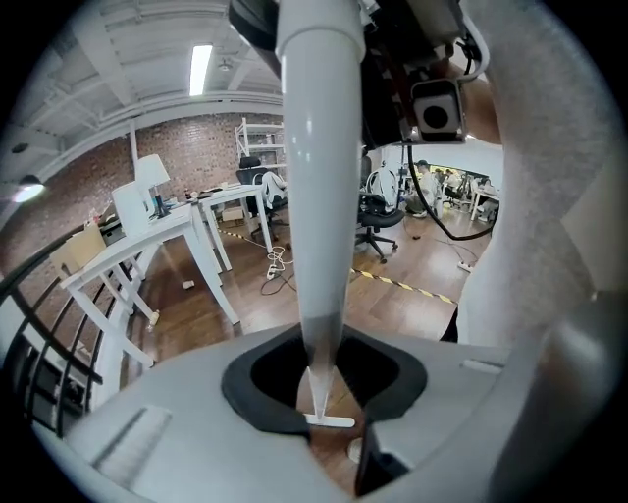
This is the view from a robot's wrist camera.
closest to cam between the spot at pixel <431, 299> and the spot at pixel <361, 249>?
the spot at pixel <431, 299>
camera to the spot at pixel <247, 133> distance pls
2.70 meters
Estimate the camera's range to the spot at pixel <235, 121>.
2.49 meters
